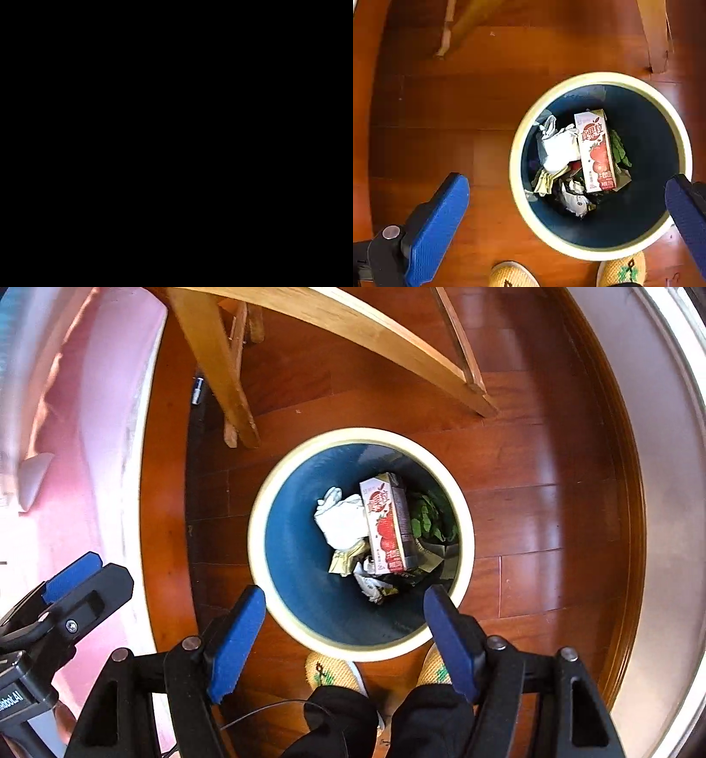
Looking through the camera, the bin @ (679, 131) is about three hundred fifteen millimetres away.
As far as I can tell, point (479, 102) is five hundred sixty-eight millimetres from the camera.
Looking through the camera, point (513, 251) is about five hundred seventy millimetres away.
Along the camera's viewing axis, the juice carton @ (594, 156) is four hundred thirty-six millimetres out.
Point (507, 252) and point (614, 196) differ in depth, and the closer of them is point (614, 196).
